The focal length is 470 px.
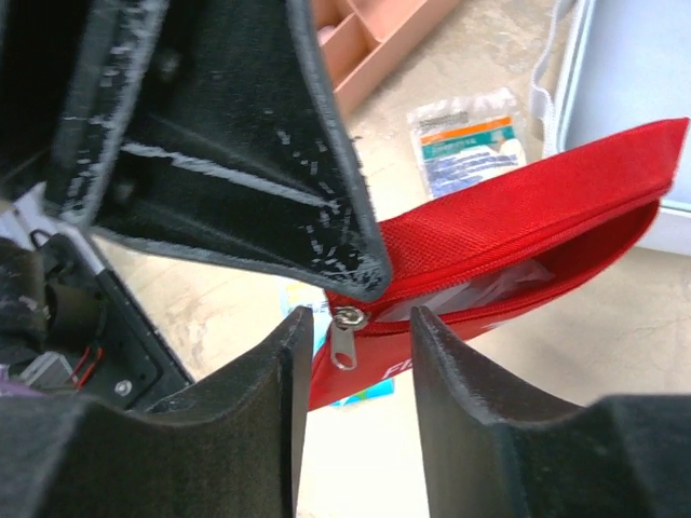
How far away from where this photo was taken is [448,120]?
1.365 feet

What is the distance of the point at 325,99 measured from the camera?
0.334 ft

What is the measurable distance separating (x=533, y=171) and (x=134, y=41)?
0.122m

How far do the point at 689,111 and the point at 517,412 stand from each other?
42.0cm

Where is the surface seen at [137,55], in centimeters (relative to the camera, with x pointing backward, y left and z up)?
(-8.3, 3.6, 3.5)

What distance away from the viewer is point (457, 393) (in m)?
0.078

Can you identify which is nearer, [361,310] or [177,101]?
[177,101]

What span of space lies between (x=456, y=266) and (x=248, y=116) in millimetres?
73

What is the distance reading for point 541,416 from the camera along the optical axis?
2.57 inches

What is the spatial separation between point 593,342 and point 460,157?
0.615 feet

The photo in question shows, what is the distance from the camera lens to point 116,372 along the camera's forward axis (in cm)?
44.5

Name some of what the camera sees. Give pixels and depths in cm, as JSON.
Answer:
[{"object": "pouch", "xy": [537, 205], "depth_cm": 14.9}]

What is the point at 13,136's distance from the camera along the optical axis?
85mm

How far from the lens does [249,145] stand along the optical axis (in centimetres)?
10.9

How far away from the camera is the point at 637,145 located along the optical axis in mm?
161

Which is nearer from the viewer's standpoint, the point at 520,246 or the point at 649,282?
the point at 520,246

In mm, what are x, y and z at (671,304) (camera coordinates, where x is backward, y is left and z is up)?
(-346, -251, -35)

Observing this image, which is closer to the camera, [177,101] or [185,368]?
[177,101]
